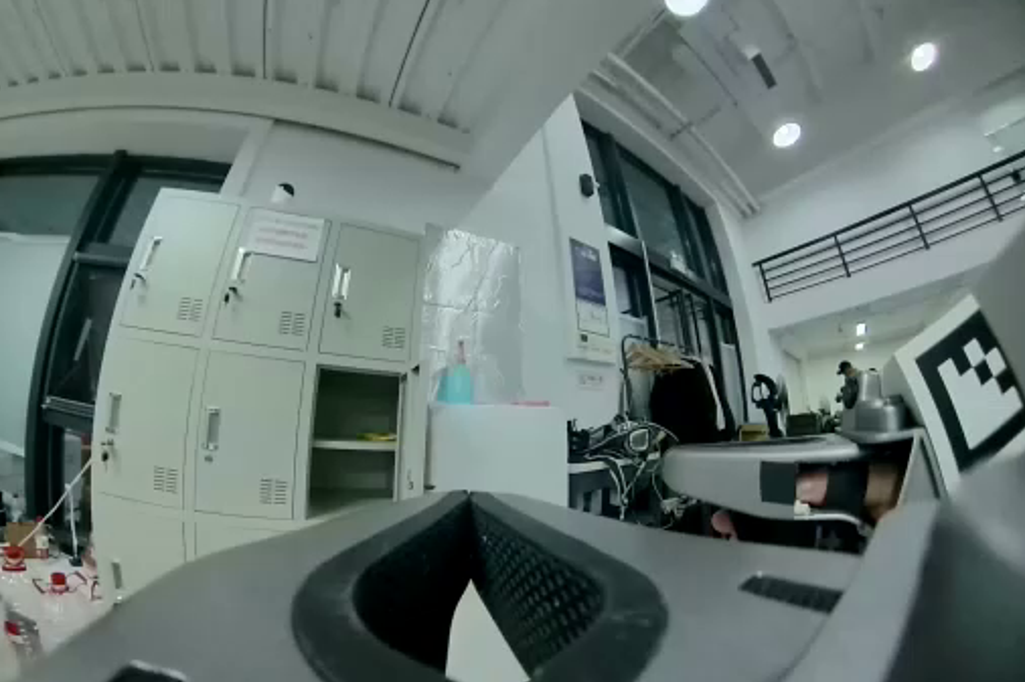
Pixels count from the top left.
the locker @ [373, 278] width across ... 277 mm
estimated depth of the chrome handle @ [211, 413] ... 703 mm
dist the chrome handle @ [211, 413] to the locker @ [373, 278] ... 655 mm
